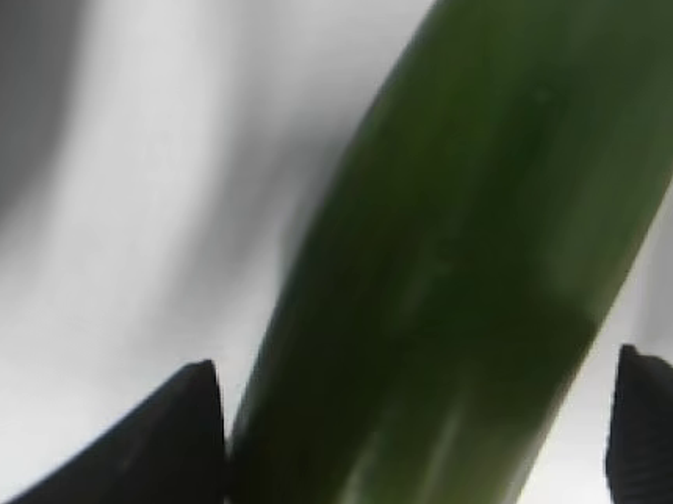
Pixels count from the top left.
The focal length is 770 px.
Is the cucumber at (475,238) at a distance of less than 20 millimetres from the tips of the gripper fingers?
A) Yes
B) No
B
